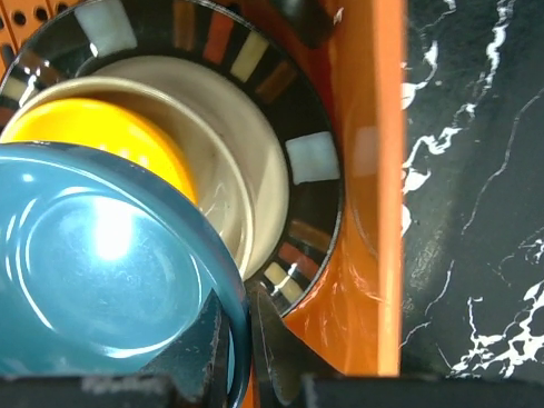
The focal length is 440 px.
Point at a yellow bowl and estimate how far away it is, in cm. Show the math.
Pixel: (99, 138)
Edge pixels: (31, 112), (184, 164)
Span in pixels = √((184 - 31)² + (164 - 112)²) = 162 px
Actual span ≈ 7.7 cm
Distance from the camera = focal length × actual span / span in pixels = 440 × 7.7 / 162 = 20.9 cm
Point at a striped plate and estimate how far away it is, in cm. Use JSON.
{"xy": [155, 21], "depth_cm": 23.2}
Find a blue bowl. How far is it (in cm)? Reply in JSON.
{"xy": [55, 272], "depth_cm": 16.3}
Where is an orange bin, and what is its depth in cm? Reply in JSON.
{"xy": [371, 138], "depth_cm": 16.2}
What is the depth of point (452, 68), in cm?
28.7
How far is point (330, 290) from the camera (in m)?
0.295
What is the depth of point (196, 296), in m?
0.156
